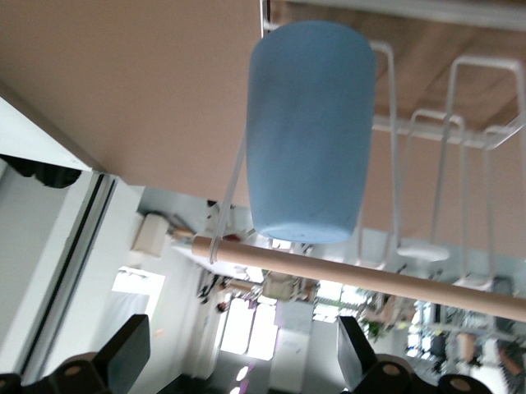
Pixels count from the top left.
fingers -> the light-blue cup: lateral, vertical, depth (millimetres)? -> right: 33 millimeters, up: 97 millimeters and forward: 11 millimeters
